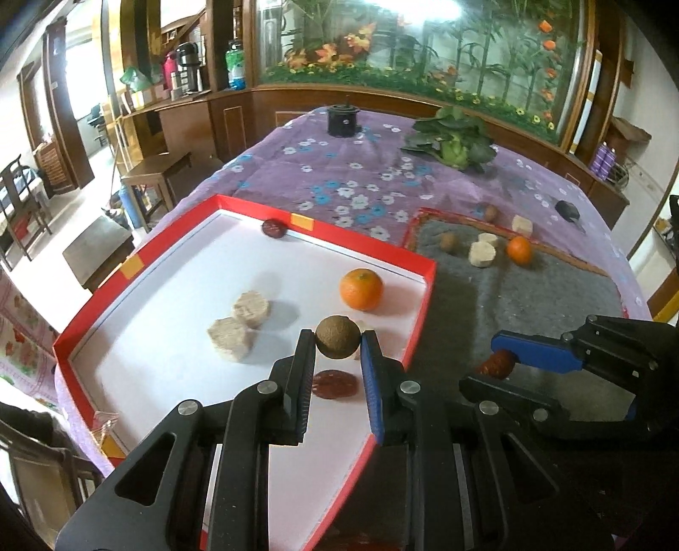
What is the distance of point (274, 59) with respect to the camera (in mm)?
1036

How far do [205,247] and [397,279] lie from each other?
0.201 m

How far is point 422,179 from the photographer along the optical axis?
37.9cm

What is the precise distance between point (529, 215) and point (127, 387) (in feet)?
1.912

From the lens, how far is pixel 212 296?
0.213 m

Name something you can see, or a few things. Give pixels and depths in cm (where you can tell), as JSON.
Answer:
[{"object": "round brown walnut-like fruit", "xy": [338, 341], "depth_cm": 11.6}, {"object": "leafy green vegetable", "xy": [456, 142], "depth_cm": 39.1}, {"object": "red-walled shallow box", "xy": [425, 291]}, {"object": "bright orange mandarin", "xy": [361, 289], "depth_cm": 19.4}, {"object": "purple flowered cloth", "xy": [340, 178], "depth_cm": 36.8}, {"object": "flat dark red date", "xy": [335, 384], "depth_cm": 15.3}]

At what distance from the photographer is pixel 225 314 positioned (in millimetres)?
201

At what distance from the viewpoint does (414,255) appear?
0.220 meters

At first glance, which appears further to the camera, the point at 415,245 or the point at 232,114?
the point at 232,114

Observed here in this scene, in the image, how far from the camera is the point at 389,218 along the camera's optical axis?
0.311 m

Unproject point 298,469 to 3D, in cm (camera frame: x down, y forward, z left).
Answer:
(11.8, 12.6, 2.3)

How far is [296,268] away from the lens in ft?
0.788

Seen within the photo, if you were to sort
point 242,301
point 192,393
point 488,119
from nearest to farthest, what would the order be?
point 192,393 → point 242,301 → point 488,119

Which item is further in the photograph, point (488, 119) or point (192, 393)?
point (488, 119)

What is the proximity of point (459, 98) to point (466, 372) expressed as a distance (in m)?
1.407

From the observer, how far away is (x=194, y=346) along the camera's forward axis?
0.178 metres

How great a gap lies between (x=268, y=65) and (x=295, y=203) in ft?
4.425

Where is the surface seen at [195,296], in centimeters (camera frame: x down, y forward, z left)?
(1.8, 21.1, 12.7)
